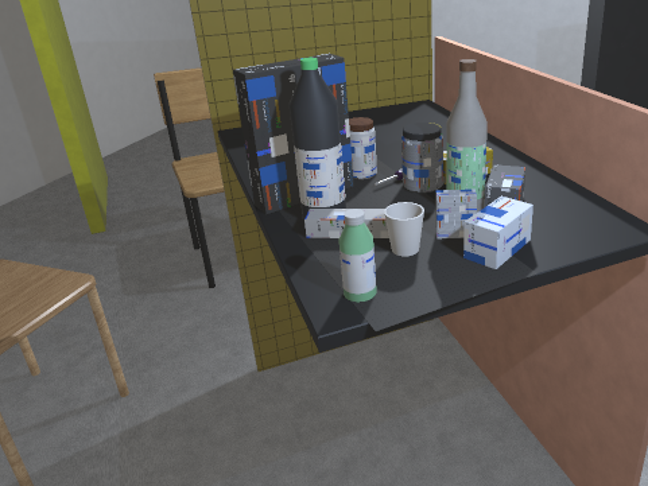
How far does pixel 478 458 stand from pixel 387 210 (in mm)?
1027

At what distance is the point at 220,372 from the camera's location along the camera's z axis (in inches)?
86.12

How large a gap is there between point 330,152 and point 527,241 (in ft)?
1.297

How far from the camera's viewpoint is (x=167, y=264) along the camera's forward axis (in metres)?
2.895

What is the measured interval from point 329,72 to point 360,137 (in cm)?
17.5

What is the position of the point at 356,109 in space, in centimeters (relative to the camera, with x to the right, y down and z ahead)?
(10.0, -41.4, 181.7)

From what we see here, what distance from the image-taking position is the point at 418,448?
5.809ft

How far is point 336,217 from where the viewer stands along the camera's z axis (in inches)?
43.21

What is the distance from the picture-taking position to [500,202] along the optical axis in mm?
1015

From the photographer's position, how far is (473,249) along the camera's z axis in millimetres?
978

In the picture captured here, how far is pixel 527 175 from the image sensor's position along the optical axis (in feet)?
4.207

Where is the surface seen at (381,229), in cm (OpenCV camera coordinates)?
(10.7, -2.5, 108.3)

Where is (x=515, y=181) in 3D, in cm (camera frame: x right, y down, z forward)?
(36.9, -12.0, 109.7)

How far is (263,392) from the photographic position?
2.070m

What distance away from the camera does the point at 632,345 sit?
1.211 m

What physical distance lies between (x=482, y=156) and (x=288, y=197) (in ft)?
1.336

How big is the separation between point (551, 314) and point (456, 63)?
0.783m
